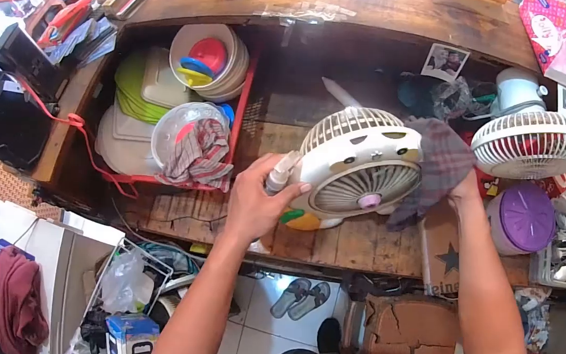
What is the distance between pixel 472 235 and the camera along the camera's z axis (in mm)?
384

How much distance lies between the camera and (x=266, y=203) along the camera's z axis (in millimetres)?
427

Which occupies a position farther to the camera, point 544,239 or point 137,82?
point 137,82

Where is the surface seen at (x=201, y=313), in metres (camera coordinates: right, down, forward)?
(-0.111, 0.171, 0.371)

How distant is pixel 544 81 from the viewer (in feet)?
1.239

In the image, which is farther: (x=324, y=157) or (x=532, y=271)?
(x=532, y=271)

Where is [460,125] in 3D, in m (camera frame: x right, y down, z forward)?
(0.360, -0.114, 0.573)

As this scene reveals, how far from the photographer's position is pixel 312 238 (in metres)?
0.630

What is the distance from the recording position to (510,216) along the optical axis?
0.478 m

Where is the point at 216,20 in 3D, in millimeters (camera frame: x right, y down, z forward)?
(-124, -268, 489)

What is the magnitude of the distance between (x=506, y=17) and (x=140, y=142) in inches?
29.52

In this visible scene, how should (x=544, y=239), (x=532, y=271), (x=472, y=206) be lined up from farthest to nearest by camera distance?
1. (x=532, y=271)
2. (x=544, y=239)
3. (x=472, y=206)

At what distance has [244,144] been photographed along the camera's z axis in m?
0.725

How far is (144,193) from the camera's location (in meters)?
0.692

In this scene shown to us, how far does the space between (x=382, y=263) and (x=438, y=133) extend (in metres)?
0.304

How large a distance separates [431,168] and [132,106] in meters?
0.583

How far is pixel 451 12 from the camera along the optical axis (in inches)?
16.61

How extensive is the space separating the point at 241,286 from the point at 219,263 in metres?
1.223

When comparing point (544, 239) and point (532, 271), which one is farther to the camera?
point (532, 271)

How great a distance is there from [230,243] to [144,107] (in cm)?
38.2

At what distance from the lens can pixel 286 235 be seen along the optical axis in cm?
63.9

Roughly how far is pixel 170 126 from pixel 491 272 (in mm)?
624

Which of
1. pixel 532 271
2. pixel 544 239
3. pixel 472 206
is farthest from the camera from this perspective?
pixel 532 271
